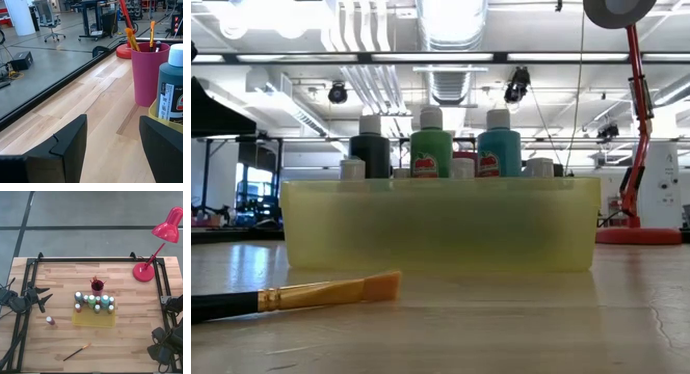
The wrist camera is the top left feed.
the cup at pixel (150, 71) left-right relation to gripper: right
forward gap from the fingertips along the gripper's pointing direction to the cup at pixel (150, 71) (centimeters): 22.2
